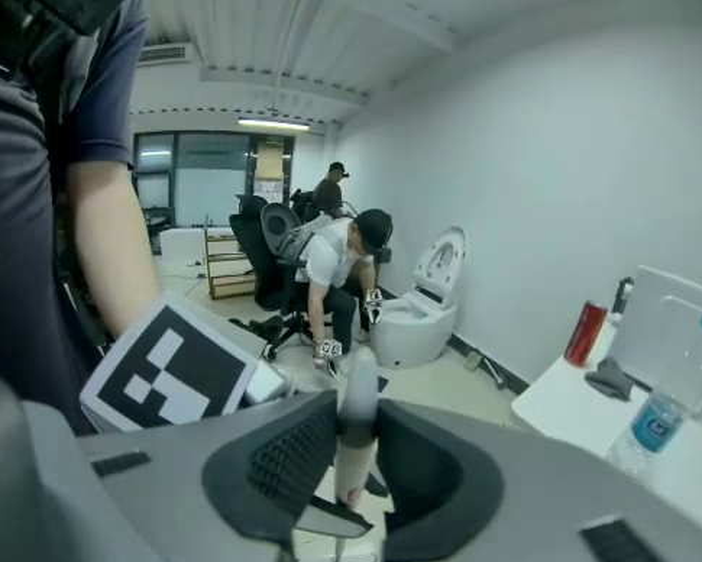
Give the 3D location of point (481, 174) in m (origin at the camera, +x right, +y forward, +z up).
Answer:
(0.984, 1.416, 0.814)

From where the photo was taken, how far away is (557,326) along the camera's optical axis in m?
0.969

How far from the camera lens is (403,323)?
134.9cm

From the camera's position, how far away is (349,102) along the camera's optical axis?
9.228ft

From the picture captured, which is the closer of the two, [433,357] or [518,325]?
[518,325]

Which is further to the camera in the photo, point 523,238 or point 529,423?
point 523,238

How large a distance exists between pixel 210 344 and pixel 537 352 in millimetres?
1637

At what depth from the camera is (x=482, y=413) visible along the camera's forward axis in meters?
1.064

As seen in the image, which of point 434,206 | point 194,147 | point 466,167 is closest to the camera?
point 466,167

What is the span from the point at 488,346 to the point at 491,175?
49.74 inches

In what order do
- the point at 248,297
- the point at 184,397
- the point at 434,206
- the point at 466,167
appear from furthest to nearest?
the point at 248,297 → the point at 434,206 → the point at 466,167 → the point at 184,397

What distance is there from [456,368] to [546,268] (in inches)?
36.83

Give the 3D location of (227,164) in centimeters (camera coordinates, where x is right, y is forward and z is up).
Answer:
(-242.8, 371.0, 229.6)

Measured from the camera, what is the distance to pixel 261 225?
133.6 centimetres

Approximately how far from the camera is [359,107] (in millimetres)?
2948

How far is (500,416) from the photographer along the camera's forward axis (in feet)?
3.369

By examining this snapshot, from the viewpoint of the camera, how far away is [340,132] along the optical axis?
3924 mm

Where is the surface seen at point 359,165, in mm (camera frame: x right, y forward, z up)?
(132, 3258, 1840)

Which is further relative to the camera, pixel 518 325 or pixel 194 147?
pixel 194 147

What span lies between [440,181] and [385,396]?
180.7cm

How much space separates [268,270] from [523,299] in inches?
64.91

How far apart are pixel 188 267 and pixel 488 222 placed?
418.0 cm

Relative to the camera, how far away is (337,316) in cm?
128.6
